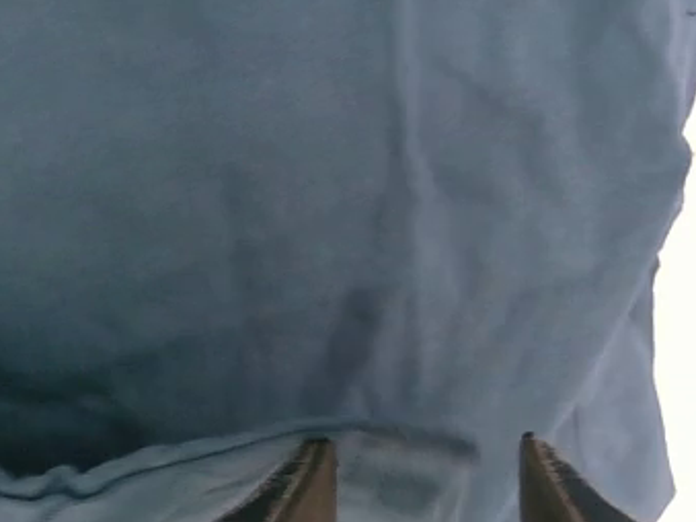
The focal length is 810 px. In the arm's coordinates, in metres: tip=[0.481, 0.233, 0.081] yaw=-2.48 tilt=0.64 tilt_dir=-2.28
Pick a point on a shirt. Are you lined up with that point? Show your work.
Shirt: at (401, 157)
Where the gripper would land if lowered straight down: (265, 285)
Offset right in the image ≈ 0.038 m
Offset up in the image ≈ 0.021 m
Image right, in the arm's axes = (cos(yaw), sin(yaw)) = (cos(-2.48), sin(-2.48)) = (-0.789, -0.614)
Image up, in the arm's axes = (-sin(yaw), cos(yaw)) = (0.614, -0.789)
Move = offset right × image right + offset up × image up = 0.038 × (-0.789, -0.614) + 0.021 × (0.614, -0.789) = (-0.017, -0.040) m
New position = tip + move = (0.481, 0.233) + (-0.017, -0.040) = (0.464, 0.193) m
Distance to move = √((-0.017)² + (-0.040)²) = 0.043 m
Lined up (within 0.02 m)? 0.043 ≥ 0.02, so no
